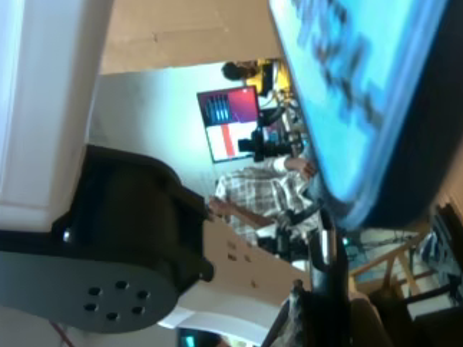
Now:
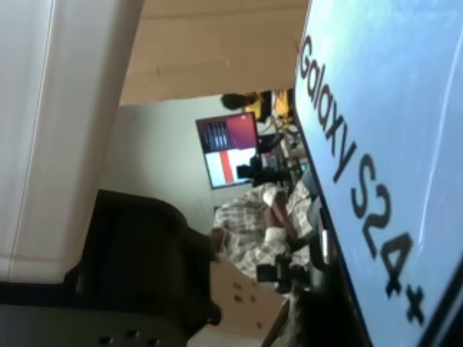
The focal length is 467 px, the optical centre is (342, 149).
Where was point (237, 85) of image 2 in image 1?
[235, 53]
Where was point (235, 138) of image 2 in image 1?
[237, 111]
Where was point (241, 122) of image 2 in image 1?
[242, 96]
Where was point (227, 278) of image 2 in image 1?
[221, 237]
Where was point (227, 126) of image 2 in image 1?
[228, 100]
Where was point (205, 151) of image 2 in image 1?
[207, 124]
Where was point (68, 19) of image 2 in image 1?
out of view
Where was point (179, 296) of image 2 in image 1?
[170, 256]
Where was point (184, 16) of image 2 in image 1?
out of view
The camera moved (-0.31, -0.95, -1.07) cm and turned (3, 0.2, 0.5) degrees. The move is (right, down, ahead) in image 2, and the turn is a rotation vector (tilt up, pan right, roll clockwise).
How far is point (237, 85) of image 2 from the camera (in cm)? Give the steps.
In image 1: (235, 53)
Lens distortion: small
Without the rotation = (235, 53) rotated by (-3, -0.2, -0.5) degrees = (234, 79)
Shift in y = 79 - 85 = -6 px, too small to triangulate
Estimated depth: about 95.3 cm
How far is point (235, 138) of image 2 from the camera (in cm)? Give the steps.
In image 1: (237, 111)
Lens distortion: small
Without the rotation = (237, 111) rotated by (-3, -0.2, -0.5) degrees = (235, 136)
Shift in y = 136 - 138 = -2 px, too small to triangulate
Estimated depth: about 357.3 cm
